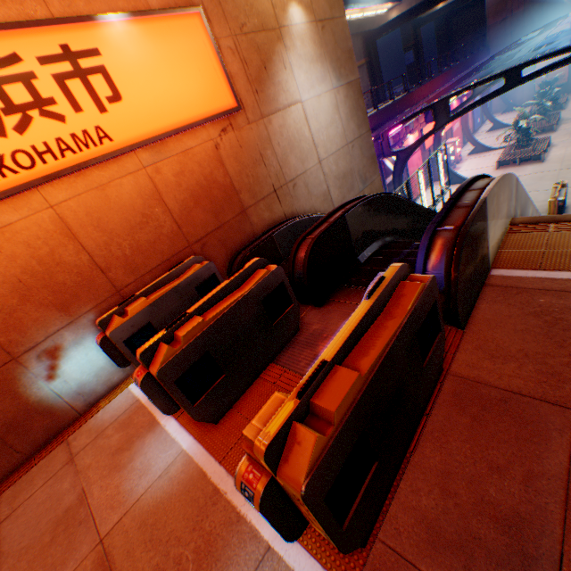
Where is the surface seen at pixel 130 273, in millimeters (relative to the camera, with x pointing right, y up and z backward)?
(-2597, 202, -4789)

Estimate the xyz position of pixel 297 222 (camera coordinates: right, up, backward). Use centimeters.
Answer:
(28, 148, -674)

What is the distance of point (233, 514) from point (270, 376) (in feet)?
4.77

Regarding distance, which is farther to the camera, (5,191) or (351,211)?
(351,211)

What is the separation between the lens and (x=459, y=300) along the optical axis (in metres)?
2.93

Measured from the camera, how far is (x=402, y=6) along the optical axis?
27.4 metres

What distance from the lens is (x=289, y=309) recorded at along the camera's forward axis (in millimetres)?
4020

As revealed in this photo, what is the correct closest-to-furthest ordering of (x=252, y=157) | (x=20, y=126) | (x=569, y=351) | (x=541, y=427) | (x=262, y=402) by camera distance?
(x=541, y=427) < (x=569, y=351) < (x=262, y=402) < (x=20, y=126) < (x=252, y=157)

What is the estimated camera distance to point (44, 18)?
12.4 ft

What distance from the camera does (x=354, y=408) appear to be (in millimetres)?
1704

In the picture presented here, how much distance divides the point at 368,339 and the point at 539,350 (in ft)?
6.14

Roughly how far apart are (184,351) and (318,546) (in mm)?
1985

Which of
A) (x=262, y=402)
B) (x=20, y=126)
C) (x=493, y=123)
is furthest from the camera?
(x=493, y=123)

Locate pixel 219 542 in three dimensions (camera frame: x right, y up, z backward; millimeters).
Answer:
(-543, -2095, -2332)

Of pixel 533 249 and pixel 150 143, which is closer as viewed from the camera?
pixel 533 249

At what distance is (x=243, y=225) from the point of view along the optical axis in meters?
6.28

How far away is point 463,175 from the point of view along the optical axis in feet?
75.6

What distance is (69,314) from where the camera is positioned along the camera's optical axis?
4.25m

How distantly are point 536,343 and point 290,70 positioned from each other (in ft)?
24.2

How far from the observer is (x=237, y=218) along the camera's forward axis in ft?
20.2

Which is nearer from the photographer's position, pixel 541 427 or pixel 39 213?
pixel 541 427

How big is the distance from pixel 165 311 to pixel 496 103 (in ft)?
154

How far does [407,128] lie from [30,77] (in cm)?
2224
